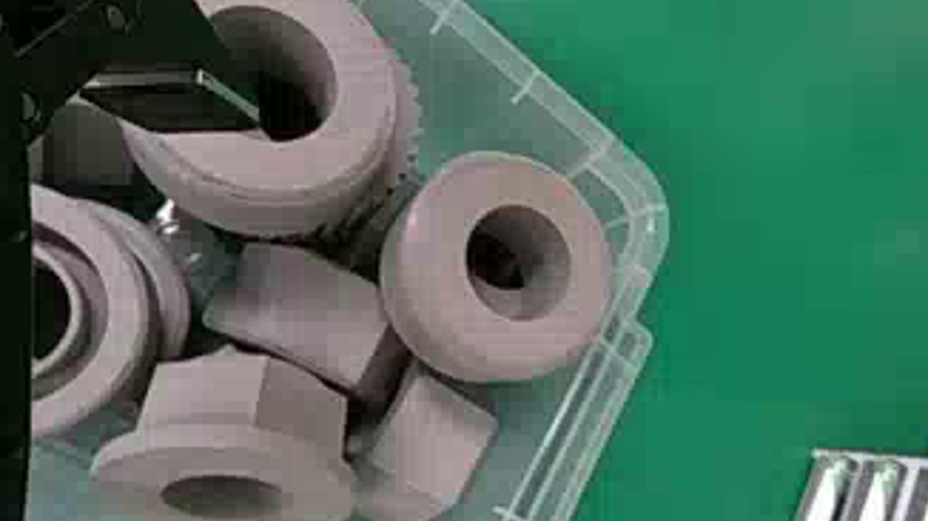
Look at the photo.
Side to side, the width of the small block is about 2 inches.
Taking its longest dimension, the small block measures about 3 inches.
